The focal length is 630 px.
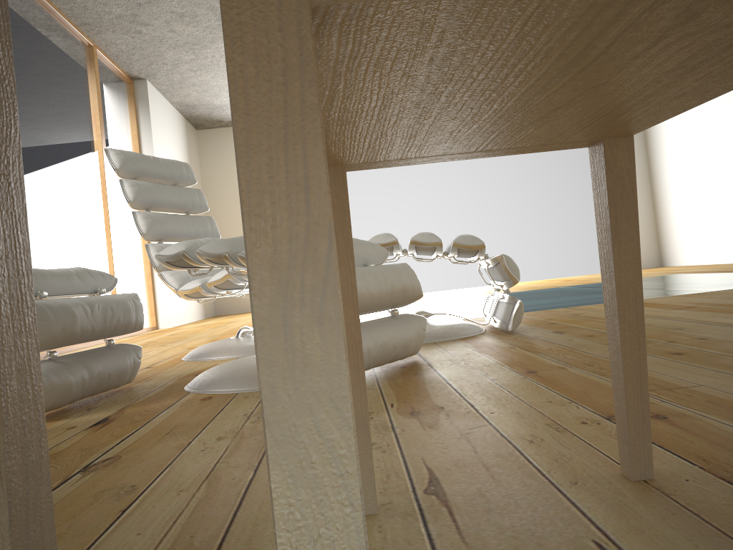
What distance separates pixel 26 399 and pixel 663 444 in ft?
2.53

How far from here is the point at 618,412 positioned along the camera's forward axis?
743 mm

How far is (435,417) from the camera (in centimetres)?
115

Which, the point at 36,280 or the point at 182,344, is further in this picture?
the point at 182,344

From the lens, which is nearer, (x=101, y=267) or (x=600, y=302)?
(x=600, y=302)

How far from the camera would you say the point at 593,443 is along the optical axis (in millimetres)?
888

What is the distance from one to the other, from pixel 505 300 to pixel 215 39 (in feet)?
13.4

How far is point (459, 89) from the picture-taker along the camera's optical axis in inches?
17.5

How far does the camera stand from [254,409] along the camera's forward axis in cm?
142

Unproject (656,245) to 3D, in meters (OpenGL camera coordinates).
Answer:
(3.88, 0.13, -8.49)

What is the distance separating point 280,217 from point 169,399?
5.13ft

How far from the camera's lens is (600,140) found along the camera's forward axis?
0.70 meters

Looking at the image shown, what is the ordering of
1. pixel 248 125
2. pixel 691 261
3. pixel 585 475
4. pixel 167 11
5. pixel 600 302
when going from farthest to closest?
pixel 691 261 > pixel 167 11 > pixel 600 302 > pixel 585 475 > pixel 248 125

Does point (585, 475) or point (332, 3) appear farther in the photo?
point (585, 475)

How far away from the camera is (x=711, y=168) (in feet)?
23.4

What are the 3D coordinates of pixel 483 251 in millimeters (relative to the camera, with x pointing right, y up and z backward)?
(439, 19, -2380)

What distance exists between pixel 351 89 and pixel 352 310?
1.07 feet

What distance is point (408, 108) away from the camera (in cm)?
48

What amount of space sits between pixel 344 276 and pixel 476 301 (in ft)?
14.0

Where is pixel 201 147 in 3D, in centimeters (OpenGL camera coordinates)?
(-217, 142, -833)

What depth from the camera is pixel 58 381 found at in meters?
1.60

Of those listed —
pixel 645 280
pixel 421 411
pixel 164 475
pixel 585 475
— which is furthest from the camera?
pixel 645 280

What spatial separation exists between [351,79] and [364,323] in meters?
1.39
